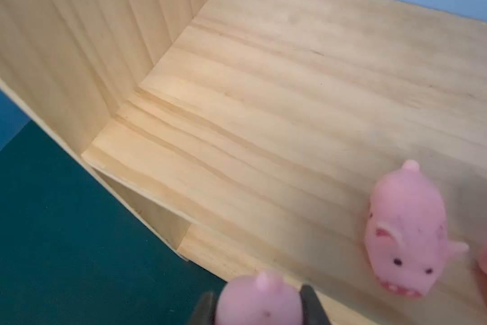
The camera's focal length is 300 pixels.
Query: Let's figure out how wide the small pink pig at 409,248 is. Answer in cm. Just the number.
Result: 3.5
